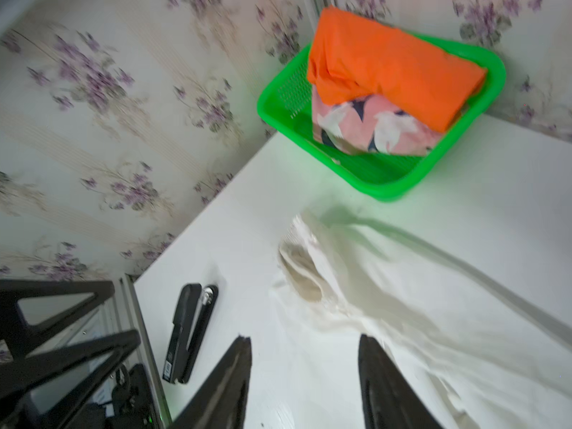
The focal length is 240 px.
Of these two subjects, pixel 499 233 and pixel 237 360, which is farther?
pixel 499 233

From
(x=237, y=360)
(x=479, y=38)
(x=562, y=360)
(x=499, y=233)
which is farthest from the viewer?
(x=479, y=38)

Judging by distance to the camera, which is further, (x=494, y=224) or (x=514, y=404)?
(x=494, y=224)

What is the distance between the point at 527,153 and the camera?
0.332 meters

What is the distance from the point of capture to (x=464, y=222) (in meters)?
0.329

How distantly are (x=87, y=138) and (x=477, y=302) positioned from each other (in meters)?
0.655

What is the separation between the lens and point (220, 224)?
1.751 ft

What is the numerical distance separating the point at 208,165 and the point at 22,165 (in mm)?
304

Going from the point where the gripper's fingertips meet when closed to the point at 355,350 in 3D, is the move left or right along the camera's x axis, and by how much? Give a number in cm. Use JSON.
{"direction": "right", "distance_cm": 8.9}

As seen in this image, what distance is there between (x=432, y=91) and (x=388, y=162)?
4.73 inches

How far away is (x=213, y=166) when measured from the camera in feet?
1.980

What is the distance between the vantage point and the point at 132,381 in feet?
1.494

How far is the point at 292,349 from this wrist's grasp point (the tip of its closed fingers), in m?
0.298

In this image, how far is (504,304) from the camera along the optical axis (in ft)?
0.904

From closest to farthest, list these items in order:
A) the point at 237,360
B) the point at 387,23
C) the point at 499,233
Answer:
the point at 237,360
the point at 499,233
the point at 387,23

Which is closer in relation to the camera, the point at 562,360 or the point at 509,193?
the point at 562,360

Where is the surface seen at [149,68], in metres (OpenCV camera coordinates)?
(-0.241, -0.243, 0.442)

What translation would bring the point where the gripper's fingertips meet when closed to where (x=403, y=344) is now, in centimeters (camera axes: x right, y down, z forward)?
(14.6, 10.7, 20.8)

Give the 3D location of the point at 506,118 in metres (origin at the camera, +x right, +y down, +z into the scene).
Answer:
(0.382, -0.154, 0.394)

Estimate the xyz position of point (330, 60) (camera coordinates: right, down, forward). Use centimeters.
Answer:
(8.7, -27.9, 46.3)

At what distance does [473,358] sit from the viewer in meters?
0.269

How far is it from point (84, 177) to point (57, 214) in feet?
0.280

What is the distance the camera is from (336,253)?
1.215 ft

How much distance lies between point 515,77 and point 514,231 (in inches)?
9.16

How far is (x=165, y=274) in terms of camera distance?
0.544m

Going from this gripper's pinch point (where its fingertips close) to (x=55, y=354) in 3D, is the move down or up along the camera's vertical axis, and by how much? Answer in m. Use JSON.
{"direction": "down", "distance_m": 0.029}

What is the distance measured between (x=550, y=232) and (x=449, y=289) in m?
0.140
